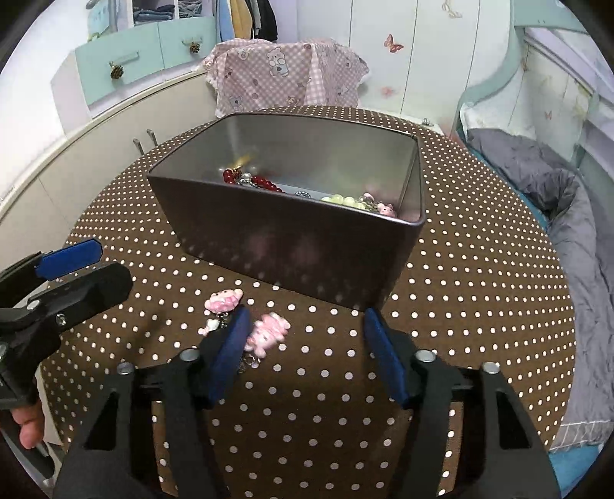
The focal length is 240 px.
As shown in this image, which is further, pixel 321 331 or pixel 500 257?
pixel 500 257

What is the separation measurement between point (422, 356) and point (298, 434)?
66 millimetres

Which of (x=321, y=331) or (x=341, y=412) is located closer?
(x=341, y=412)

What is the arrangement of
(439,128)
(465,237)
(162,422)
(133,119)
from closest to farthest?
(162,422) → (465,237) → (133,119) → (439,128)

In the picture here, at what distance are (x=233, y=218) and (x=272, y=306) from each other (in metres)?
0.055

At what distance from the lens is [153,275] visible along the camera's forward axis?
142 millimetres

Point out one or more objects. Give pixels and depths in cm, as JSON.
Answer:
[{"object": "counter", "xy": [479, 268], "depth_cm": 14.2}, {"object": "metal box", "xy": [291, 245], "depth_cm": 10.3}]

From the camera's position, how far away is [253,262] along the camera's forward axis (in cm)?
12.6

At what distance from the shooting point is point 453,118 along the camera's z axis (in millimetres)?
1167

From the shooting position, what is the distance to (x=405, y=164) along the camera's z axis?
0.140m

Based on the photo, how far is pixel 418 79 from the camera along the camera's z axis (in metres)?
1.080

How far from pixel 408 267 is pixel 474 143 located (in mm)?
1276

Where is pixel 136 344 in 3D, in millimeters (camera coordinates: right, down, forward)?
(-104, 57, 109)

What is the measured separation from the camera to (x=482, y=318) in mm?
117

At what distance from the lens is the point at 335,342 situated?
115 mm

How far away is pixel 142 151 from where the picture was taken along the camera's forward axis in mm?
611

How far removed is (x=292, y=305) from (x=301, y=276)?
0.068 feet

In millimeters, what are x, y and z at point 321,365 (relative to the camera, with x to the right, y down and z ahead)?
(8, 57, 107)
